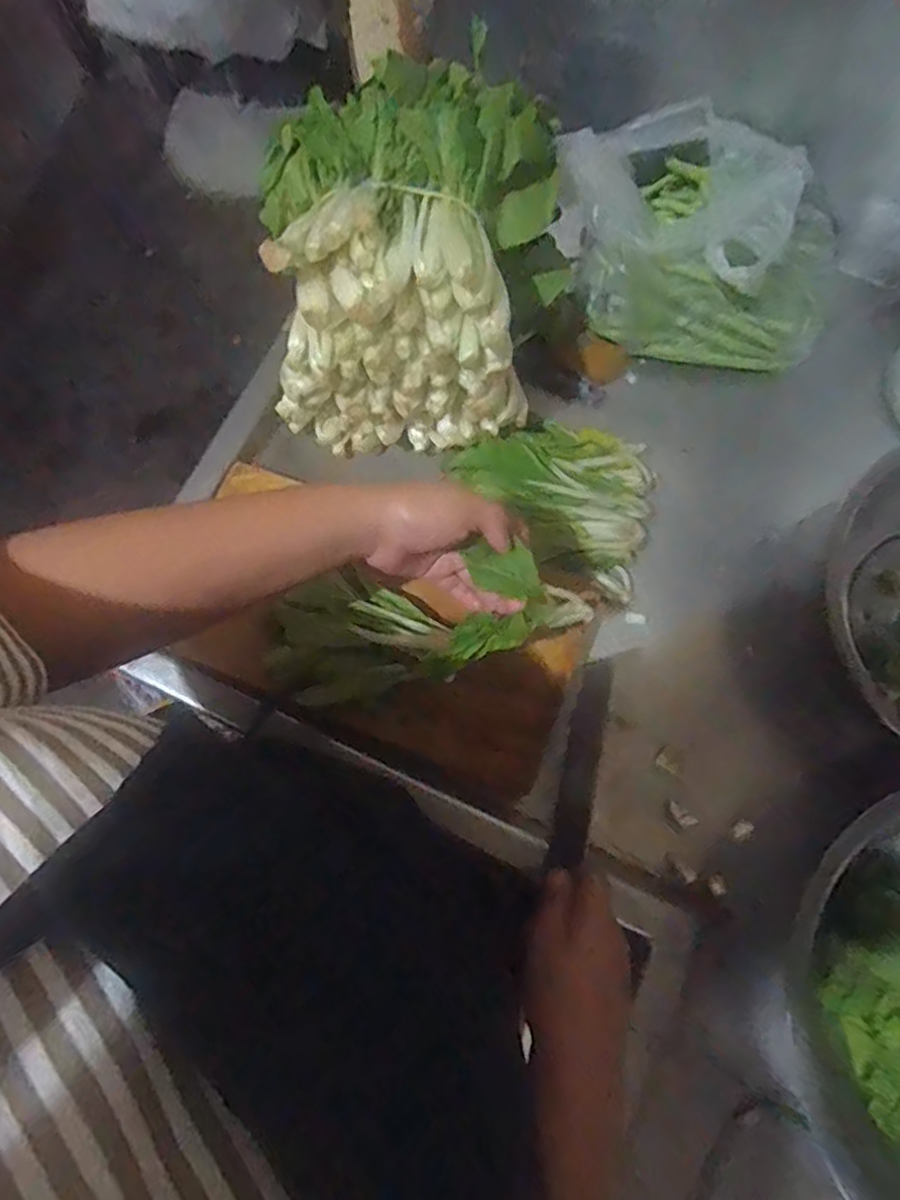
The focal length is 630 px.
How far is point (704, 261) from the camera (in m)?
0.517
